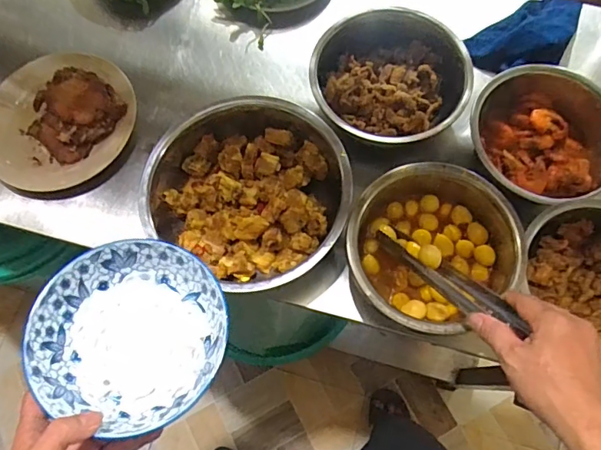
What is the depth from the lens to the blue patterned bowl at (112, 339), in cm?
44.0
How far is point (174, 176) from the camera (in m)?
0.549
